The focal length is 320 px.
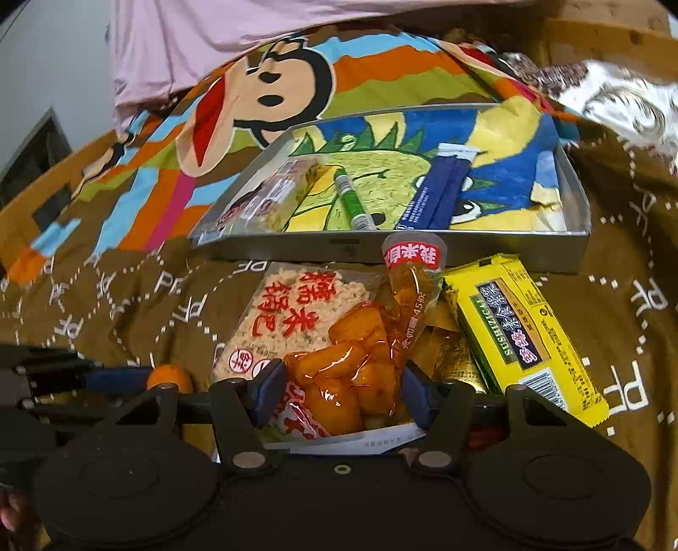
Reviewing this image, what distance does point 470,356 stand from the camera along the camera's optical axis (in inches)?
5.69

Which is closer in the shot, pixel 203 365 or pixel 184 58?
pixel 203 365

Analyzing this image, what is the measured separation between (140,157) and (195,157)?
154 mm

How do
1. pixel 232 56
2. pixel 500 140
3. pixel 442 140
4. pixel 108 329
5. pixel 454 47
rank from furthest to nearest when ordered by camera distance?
pixel 232 56 → pixel 454 47 → pixel 442 140 → pixel 500 140 → pixel 108 329

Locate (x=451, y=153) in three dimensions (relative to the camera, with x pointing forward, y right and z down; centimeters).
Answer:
(29.6, 11.3, -14.5)

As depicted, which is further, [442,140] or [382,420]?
[442,140]

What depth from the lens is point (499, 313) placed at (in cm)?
14.2

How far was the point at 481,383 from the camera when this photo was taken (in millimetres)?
133

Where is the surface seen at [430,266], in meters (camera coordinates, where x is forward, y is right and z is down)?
(0.133, 0.038, -0.011)

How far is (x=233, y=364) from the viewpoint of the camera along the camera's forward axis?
0.180 metres

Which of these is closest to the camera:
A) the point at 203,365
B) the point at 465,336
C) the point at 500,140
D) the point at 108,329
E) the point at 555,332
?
the point at 555,332

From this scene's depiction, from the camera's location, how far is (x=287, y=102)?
47.3cm

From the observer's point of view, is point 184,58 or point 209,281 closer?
point 209,281

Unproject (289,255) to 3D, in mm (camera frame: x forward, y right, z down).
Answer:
(262, -45, -30)

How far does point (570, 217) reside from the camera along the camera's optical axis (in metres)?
0.182

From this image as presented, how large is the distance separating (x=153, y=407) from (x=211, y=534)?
52mm

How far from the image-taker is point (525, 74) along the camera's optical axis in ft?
1.240

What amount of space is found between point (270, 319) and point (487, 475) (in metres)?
0.165

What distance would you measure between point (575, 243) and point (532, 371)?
0.094 meters

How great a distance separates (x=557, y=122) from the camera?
0.234 meters

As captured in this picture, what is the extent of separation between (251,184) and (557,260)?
0.345 meters

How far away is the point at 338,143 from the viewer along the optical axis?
402mm

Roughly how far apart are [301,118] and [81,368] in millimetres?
465
